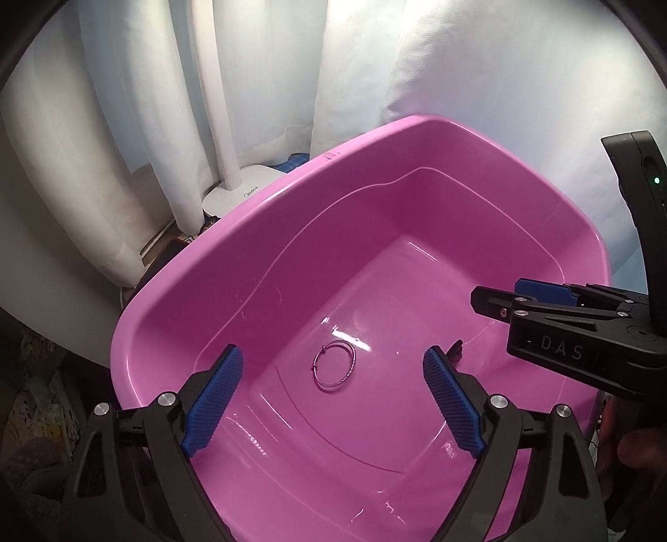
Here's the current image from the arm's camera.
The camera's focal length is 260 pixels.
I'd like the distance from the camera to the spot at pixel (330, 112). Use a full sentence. The depth of the spot at pixel (330, 112) is 0.309 metres.
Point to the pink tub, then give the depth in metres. (292, 200), 0.151 metres
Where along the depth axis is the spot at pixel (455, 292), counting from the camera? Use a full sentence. The distance between the lens and the spot at pixel (455, 292) is 0.319 metres.
